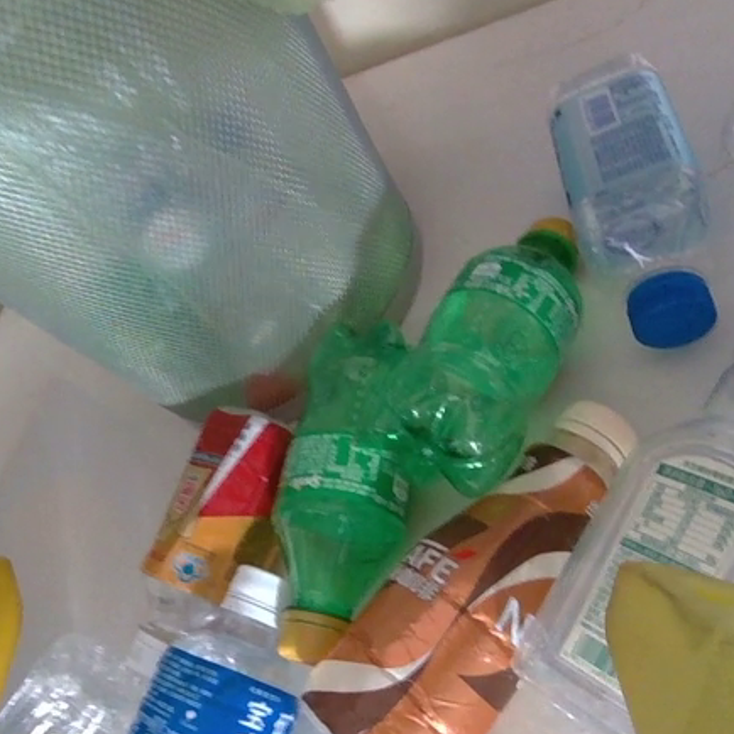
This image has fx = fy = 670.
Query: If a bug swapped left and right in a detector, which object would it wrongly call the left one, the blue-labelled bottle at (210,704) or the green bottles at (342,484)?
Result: the green bottles
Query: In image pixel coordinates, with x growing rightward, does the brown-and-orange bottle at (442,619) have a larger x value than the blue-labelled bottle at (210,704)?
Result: yes
